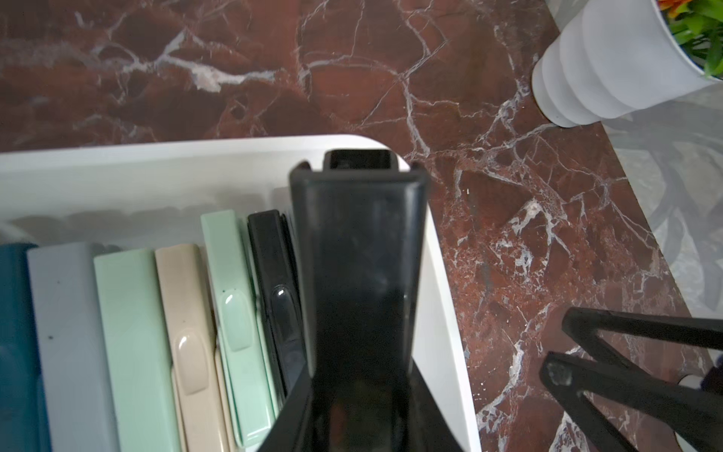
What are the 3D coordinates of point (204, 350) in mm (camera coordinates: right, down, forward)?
(-92, 71, 150)

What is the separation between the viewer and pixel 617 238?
0.32 metres

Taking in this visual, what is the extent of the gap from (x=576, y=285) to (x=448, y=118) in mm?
231

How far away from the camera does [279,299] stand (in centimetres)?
16.4

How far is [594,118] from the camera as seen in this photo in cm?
28.4

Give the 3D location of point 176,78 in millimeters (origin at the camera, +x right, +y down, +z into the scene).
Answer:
(-145, -109, 200)

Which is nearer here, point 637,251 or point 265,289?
point 265,289

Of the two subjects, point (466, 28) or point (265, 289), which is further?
point (466, 28)

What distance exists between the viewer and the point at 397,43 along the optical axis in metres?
0.27

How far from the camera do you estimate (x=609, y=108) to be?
0.857 feet

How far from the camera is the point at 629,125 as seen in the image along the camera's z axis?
364 mm

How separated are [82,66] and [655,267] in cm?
63.3

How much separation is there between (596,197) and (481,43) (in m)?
0.23

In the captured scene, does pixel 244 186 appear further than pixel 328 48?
No

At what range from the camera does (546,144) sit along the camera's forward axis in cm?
30.7

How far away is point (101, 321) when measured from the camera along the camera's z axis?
0.14 metres

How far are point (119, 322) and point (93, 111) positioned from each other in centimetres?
14.6
